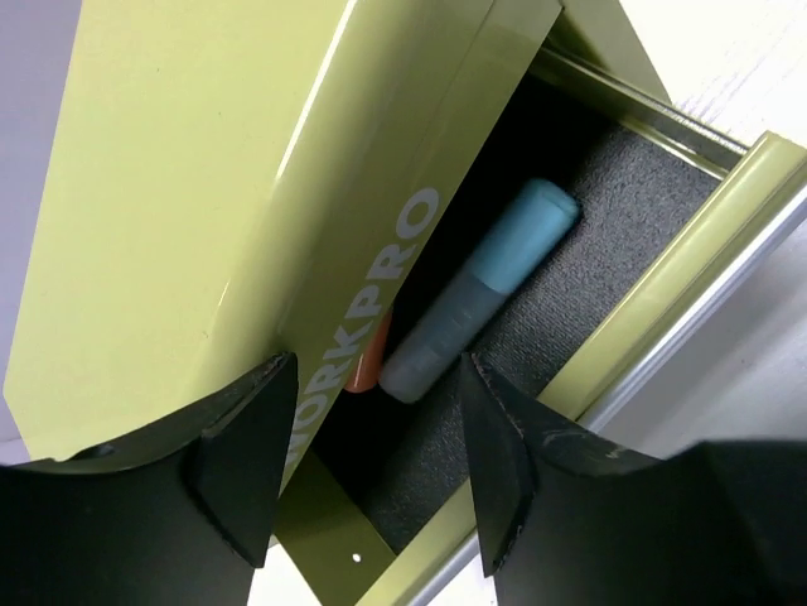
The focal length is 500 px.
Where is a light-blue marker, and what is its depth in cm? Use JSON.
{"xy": [486, 297], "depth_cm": 20.5}
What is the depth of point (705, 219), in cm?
12.1
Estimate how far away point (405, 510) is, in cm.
25.6
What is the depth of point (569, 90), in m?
0.185
